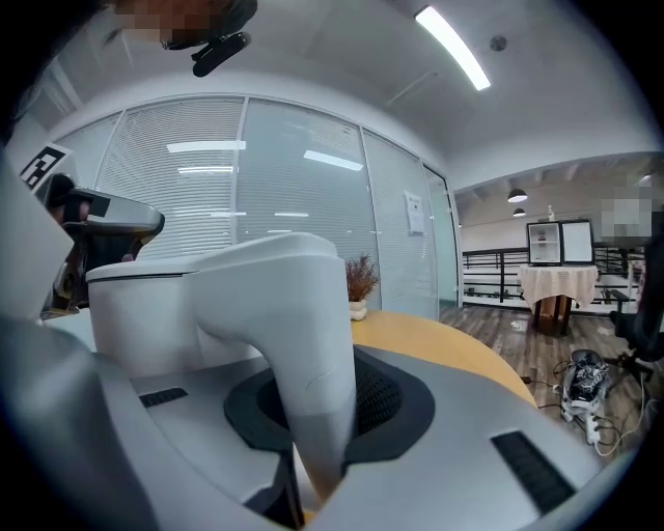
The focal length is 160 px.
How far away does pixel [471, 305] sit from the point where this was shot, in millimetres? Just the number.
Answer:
2275
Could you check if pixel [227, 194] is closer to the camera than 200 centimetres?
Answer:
yes
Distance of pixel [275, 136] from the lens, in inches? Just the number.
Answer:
35.3
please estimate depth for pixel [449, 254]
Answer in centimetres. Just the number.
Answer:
218.9
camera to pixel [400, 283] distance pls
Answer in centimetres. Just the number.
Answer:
147.2
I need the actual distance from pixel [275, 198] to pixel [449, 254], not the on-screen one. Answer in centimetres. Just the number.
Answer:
259.6
